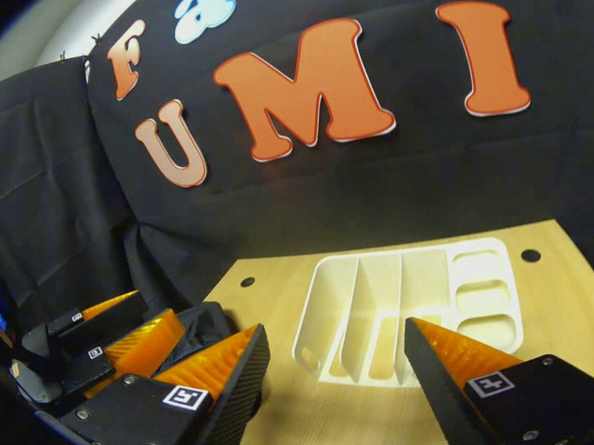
distance from camera to the spot at 211,357 (inches): 4.5
sensor-to-white bookshelf seen at 409,309 distance (inches): 19.0
Distance (the spot at 380,27, the white bookshelf seen at 409,309) (inches): 24.9
the spot at 208,317 z distance from camera (inches): 25.8
sensor-to-spot at 493,188 distance (inches): 18.6
